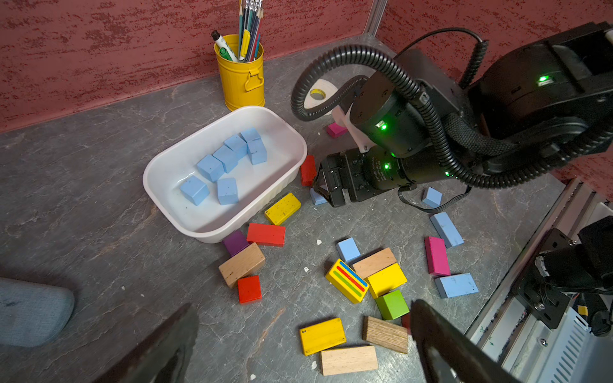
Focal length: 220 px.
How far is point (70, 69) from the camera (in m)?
0.398
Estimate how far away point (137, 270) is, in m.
0.311
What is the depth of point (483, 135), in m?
0.168
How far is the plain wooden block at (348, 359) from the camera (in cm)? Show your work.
Actual size: about 7.5 cm
Opposite edges: (321, 363), (376, 356)
Size in the image = sqrt((376 - 321)^2 + (363 - 356)^2) = 55 px
Depth = focal length * actual size / size in the image = 220 * 7.5 / 55 = 30.0 cm
